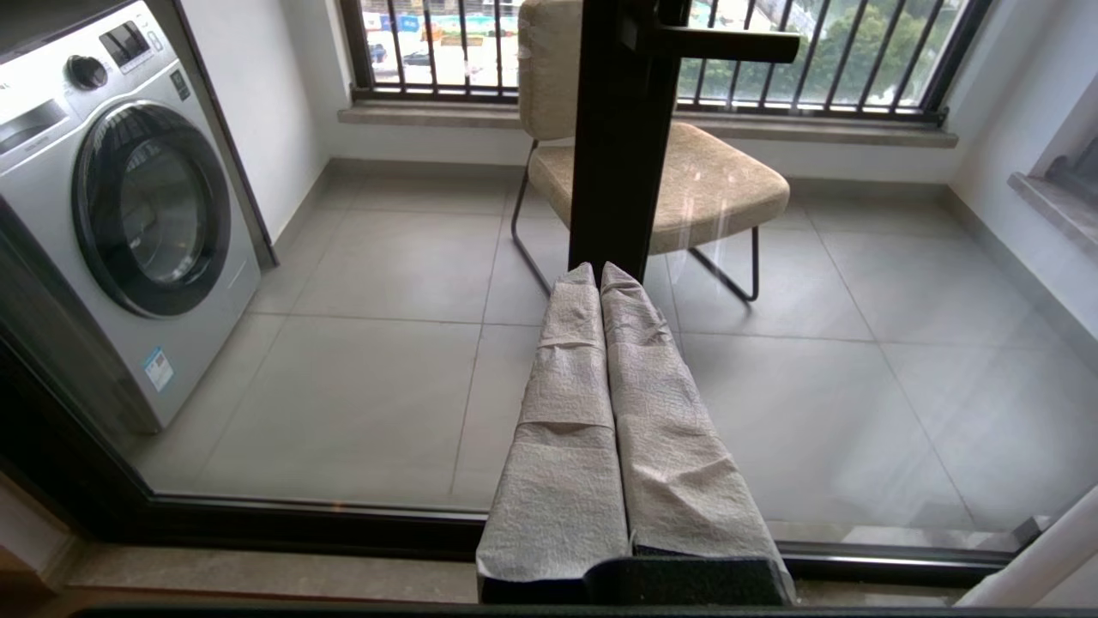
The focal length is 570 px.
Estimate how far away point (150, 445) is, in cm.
132.8
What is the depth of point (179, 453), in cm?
134.7
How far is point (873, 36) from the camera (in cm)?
186.6
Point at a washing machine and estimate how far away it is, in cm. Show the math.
Pixel: (116, 190)
Opposite edges: (50, 41), (205, 370)
Span in the image = sqrt((205 - 50)^2 + (370 - 41)^2) = 364 px
Physical span: about 76.3 cm
Distance from the camera = focal length * physical span / span in the image = 570 * 76.3 / 364 = 119.5 cm
